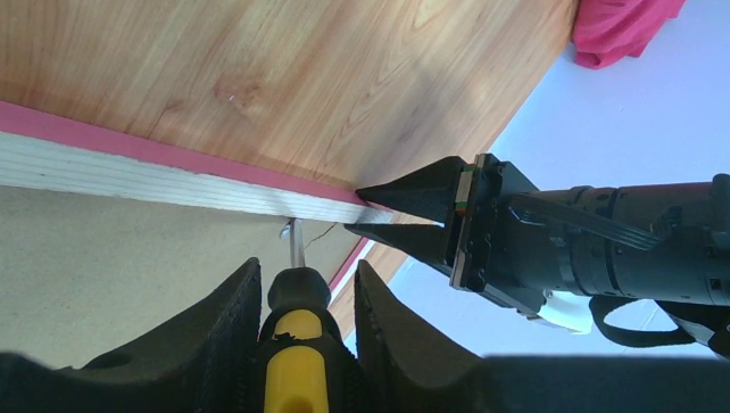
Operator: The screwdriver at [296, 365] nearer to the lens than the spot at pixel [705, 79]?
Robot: Yes.
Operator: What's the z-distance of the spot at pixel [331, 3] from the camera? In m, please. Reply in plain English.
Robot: The distance from the camera to the spot at pixel [331, 3] is 0.206 m.
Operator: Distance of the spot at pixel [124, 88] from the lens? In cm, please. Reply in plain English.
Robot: The range from the camera to the spot at pixel [124, 88] is 15.0 cm.
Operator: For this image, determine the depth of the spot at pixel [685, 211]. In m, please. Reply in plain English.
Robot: From the viewpoint of this photo, the spot at pixel [685, 211] is 0.223 m away.
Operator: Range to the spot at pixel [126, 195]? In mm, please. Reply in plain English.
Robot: Relative to the camera, the spot at pixel [126, 195] sits at a depth of 159 mm.
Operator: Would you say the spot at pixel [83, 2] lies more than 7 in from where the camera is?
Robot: No.
